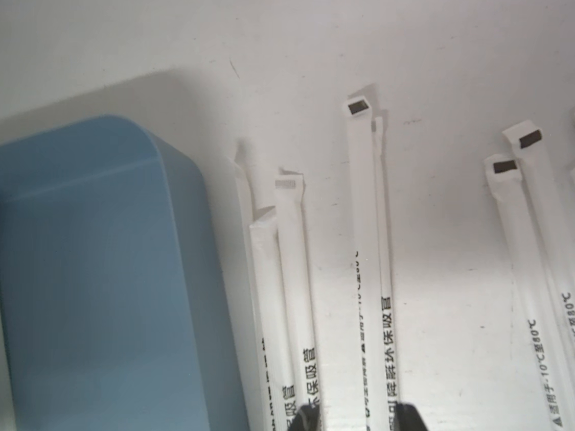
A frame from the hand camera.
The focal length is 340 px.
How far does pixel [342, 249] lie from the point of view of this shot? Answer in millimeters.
About 165 millimeters.
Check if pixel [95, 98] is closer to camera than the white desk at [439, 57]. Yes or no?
No.
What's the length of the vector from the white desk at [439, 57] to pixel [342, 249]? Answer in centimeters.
approx 9.7 centimeters
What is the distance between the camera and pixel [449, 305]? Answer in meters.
Somewhere near 0.149 meters.
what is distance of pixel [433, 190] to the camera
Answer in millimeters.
153 millimeters, roughly.
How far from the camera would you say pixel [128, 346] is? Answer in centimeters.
19.4 centimeters.
